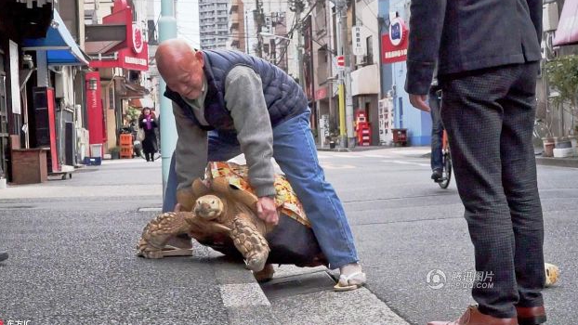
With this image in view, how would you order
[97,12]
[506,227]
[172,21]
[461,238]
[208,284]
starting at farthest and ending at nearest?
[97,12] > [172,21] > [461,238] > [208,284] > [506,227]

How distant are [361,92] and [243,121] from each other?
41.9 metres

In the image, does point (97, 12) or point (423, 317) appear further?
point (97, 12)

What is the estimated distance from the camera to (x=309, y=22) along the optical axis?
2522 inches

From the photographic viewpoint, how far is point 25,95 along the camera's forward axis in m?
17.1

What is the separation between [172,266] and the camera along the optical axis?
420cm

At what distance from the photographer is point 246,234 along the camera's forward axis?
13.0 feet

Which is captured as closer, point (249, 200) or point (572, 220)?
point (249, 200)

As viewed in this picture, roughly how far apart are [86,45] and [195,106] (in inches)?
886

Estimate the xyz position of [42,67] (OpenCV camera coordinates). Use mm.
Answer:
(-4564, -1762, 17496)

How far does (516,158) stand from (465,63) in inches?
15.2

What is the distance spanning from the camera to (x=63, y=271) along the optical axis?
158 inches

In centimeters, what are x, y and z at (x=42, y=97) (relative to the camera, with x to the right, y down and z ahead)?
(-421, -110, 1614)

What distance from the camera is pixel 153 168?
19935 millimetres

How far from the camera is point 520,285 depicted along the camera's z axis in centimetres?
311

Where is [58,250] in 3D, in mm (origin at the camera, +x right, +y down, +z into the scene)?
(-1189, 452, 4870)

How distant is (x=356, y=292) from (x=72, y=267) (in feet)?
4.09

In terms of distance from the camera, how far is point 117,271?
4.01 m

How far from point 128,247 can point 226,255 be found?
26.1 inches

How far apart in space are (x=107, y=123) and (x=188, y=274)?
38.8 meters

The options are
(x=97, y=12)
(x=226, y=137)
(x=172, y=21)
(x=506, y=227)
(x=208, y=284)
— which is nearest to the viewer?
(x=506, y=227)

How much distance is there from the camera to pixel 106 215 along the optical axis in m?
7.23

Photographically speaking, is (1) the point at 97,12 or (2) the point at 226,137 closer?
(2) the point at 226,137
